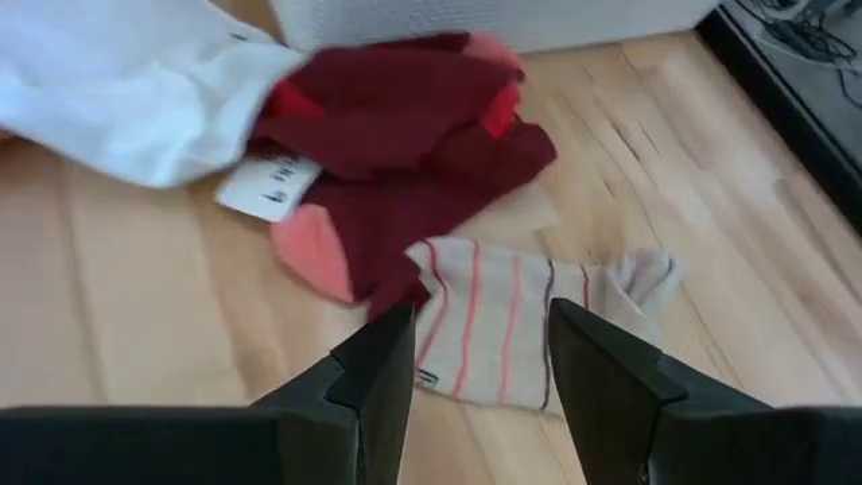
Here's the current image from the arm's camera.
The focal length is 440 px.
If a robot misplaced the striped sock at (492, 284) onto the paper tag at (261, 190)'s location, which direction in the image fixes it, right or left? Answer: right
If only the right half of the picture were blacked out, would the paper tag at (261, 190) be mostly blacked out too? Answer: no
